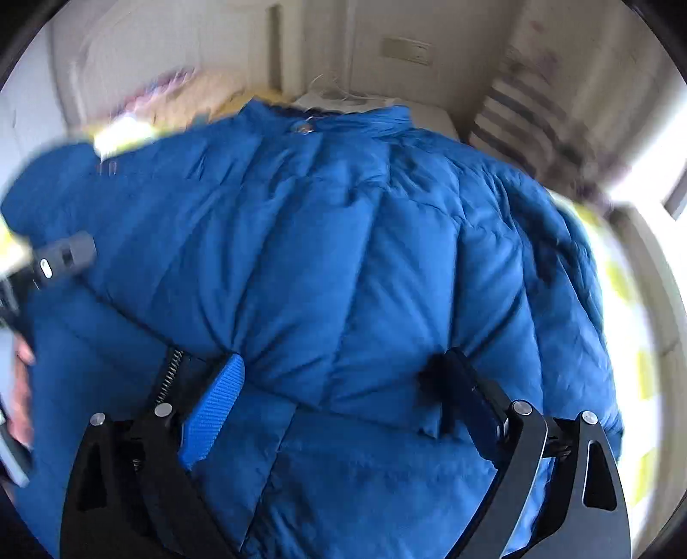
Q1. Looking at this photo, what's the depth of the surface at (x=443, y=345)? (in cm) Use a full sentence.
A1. In camera coordinates, the surface at (x=443, y=345) has a depth of 11.1cm.

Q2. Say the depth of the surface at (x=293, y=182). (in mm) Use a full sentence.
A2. Along the camera's viewing axis, the surface at (x=293, y=182) is 150mm out.

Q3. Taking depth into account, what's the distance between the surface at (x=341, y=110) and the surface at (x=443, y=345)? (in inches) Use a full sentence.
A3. Measured point to point, the surface at (x=341, y=110) and the surface at (x=443, y=345) are 30.3in apart.

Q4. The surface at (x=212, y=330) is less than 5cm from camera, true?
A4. nope

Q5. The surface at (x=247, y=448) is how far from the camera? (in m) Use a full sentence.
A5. The surface at (x=247, y=448) has a depth from the camera of 0.089m.

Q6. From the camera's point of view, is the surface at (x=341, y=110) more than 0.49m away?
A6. yep

